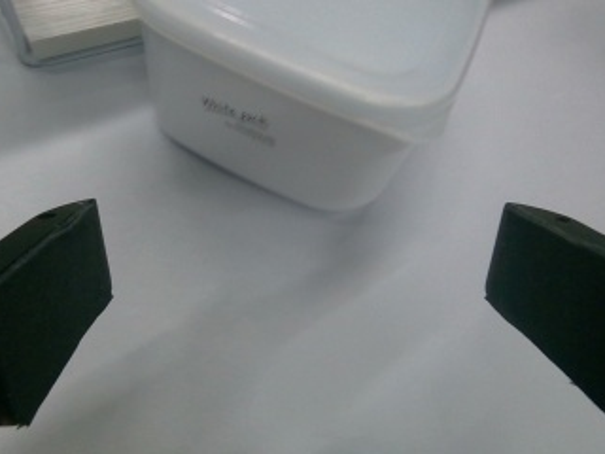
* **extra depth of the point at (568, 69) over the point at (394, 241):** 9.6 centimeters
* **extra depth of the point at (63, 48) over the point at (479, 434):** 4.3 centimeters
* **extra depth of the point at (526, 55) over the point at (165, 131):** 9.3 centimeters
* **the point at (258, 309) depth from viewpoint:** 13.8 centimeters
